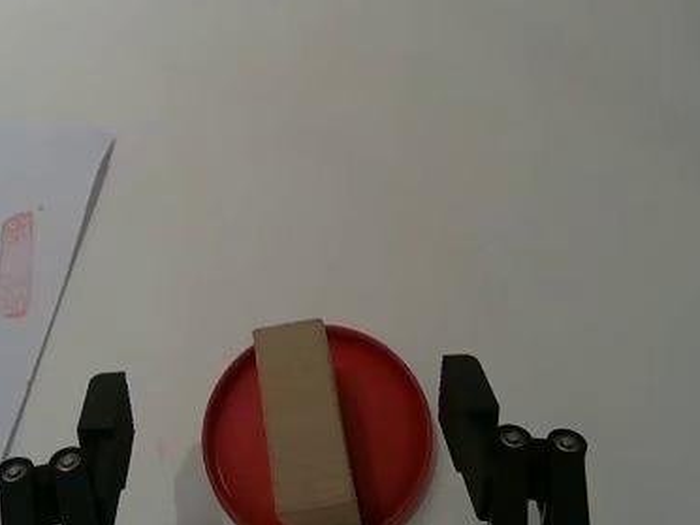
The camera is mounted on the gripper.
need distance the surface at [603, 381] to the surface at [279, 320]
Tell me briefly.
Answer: Approximately 96 mm.
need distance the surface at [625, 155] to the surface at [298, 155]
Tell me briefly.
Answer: Approximately 113 mm.
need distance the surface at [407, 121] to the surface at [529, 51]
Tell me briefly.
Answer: Approximately 57 mm.
